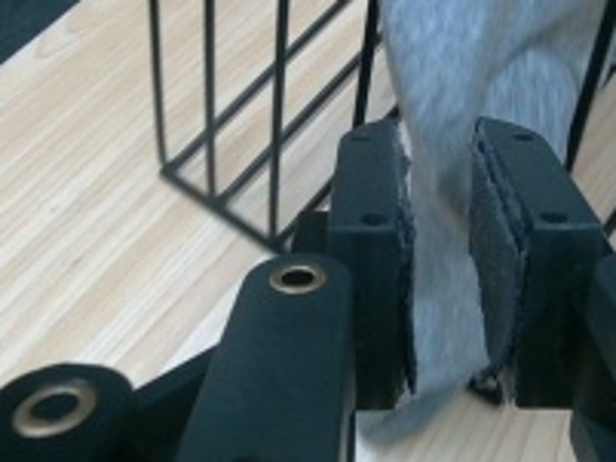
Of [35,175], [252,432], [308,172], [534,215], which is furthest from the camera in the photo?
[35,175]

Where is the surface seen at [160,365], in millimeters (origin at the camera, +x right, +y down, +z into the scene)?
(-48, 45, 235)

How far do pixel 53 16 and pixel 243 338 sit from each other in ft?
5.084

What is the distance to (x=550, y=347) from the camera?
0.082 metres

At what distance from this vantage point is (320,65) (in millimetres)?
290

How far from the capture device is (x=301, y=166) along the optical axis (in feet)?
0.863

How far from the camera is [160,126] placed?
0.279 meters

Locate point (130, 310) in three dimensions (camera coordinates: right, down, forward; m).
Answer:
(-0.062, 0.028, 0.250)

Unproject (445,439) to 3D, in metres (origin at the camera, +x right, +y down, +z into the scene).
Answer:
(0.041, 0.062, 0.197)

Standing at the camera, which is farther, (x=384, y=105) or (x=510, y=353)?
(x=384, y=105)

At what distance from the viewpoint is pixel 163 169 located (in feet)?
0.916

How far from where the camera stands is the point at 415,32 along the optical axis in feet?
0.419

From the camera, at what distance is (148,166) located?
0.284 m

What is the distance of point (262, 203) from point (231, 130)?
0.042 metres

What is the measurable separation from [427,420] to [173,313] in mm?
98

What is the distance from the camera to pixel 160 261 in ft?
0.847

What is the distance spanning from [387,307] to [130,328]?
17.9cm

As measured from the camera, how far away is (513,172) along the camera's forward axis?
9.0 centimetres

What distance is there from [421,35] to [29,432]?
98 millimetres

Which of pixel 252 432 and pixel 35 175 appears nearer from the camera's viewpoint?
pixel 252 432

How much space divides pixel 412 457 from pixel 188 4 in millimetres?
243

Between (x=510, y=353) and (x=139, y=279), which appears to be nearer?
(x=510, y=353)

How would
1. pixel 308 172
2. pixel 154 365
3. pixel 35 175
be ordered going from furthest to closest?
1. pixel 35 175
2. pixel 308 172
3. pixel 154 365
